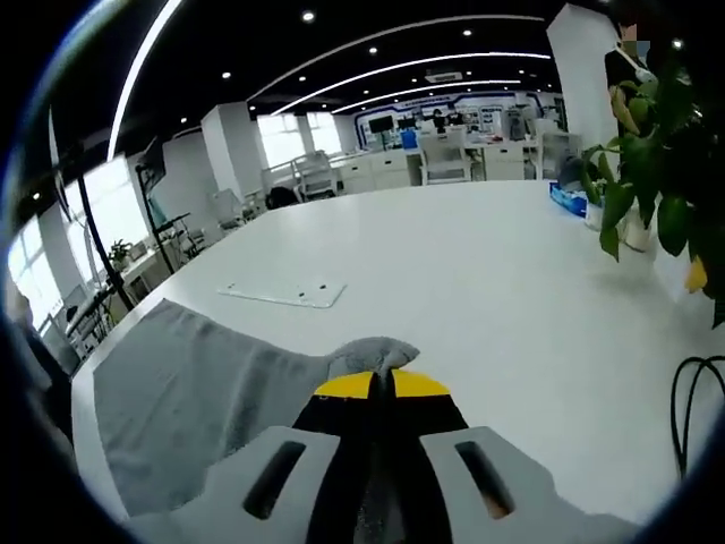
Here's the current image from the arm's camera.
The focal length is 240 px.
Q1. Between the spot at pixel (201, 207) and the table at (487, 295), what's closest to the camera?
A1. table at (487, 295)

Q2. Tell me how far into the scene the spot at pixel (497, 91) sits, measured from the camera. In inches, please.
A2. 186.3

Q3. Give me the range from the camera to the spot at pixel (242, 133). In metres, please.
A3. 3.622

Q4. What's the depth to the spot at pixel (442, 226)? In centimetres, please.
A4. 44.6

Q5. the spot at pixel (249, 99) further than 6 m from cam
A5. No.

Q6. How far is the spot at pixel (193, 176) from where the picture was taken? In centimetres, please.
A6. 366.5

